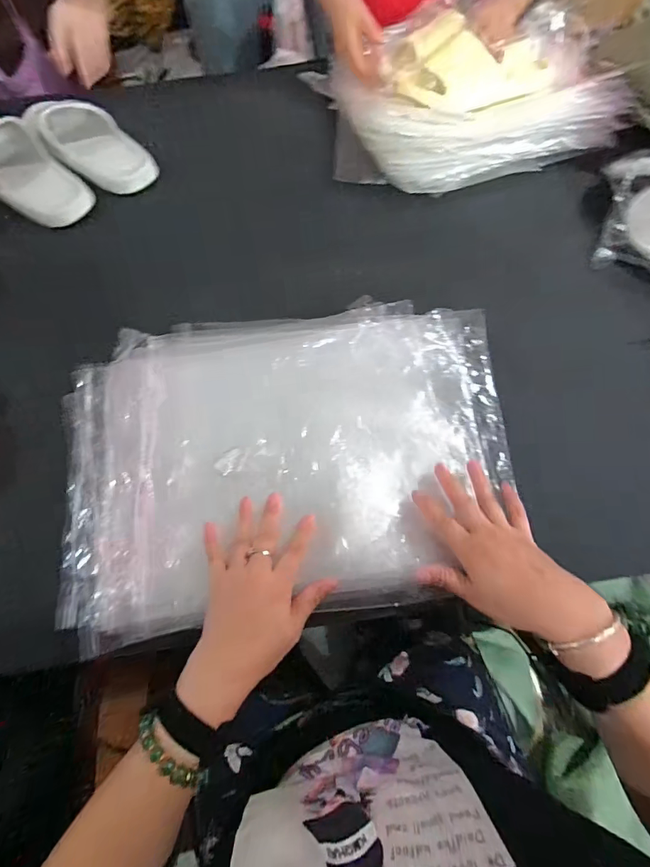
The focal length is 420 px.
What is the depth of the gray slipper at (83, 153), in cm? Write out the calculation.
Edge pixels: (46, 101), (140, 191)
Physical size across the line of sight ≈ 21.5 cm
Size in the image = sqrt((140 - 46)^2 + (191 - 101)^2) = 130 px
Depth = focal length * physical size / size in the image = 420 * 21.5 / 130 = 69.5 cm
